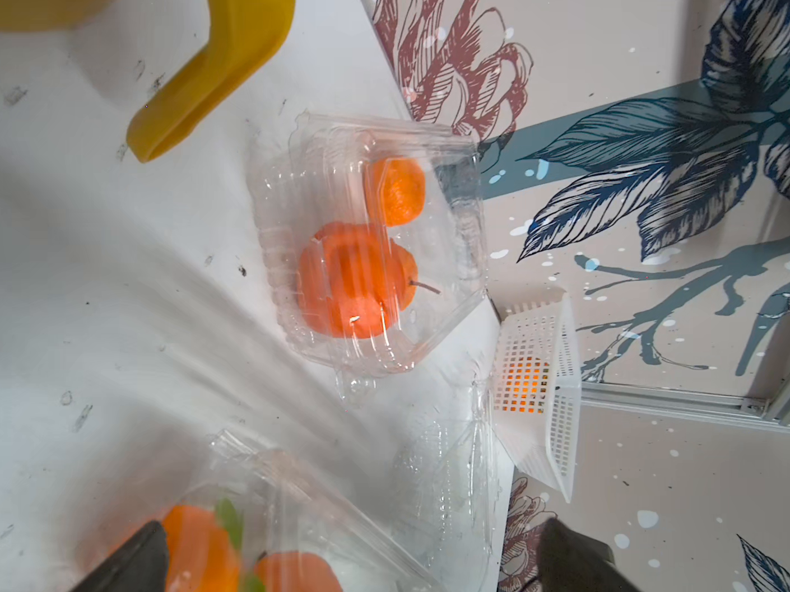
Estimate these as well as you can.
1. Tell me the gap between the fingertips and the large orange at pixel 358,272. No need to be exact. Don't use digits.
sixteen centimetres
